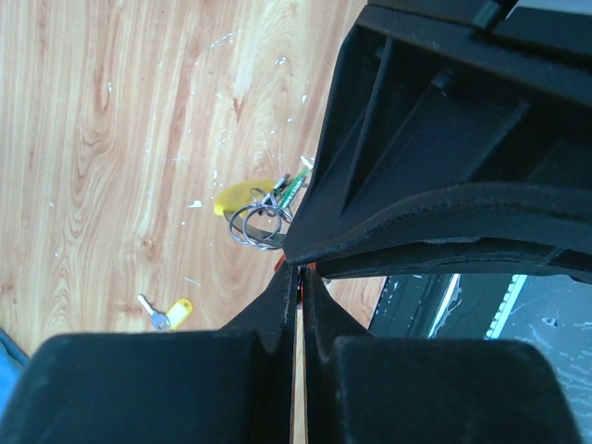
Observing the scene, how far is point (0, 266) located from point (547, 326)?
0.666 m

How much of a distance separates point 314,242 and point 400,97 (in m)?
0.049

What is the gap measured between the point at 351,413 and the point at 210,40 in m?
0.407

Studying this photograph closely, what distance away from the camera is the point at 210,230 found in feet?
1.357

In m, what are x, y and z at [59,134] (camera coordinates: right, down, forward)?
(-0.284, -0.106, 0.419)

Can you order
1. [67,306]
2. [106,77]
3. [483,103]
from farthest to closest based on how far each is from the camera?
1. [67,306]
2. [106,77]
3. [483,103]

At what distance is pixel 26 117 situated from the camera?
42.1 centimetres

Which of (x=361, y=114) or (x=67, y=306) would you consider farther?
(x=67, y=306)

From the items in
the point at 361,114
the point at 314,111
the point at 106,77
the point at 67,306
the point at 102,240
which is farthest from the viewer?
the point at 67,306

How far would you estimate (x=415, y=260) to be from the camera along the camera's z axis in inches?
4.00

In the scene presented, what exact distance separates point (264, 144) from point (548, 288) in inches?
12.88

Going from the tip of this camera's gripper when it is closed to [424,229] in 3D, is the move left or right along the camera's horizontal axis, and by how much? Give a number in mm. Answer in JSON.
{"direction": "right", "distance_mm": 26}

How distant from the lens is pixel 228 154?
39.1cm

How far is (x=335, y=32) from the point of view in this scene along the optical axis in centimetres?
34.7

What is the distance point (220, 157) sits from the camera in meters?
0.393

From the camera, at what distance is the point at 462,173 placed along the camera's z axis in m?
0.069

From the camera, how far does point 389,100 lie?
87mm

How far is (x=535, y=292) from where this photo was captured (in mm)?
366

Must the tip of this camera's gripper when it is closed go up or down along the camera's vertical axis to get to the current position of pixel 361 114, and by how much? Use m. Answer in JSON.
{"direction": "up", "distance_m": 0.052}

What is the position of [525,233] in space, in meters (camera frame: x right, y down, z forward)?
(0.036, 0.001, 0.057)

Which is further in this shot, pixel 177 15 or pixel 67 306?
pixel 67 306

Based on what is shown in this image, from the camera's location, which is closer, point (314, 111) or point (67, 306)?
point (314, 111)

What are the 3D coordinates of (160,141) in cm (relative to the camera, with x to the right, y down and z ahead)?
(-15.7, -9.4, 40.0)

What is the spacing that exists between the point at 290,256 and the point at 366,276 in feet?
0.087

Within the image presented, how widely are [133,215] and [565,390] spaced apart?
51.8 centimetres

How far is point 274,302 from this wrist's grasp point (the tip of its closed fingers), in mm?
52

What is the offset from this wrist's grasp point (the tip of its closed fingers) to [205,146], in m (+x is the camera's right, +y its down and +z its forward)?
(-0.104, -0.104, 0.244)
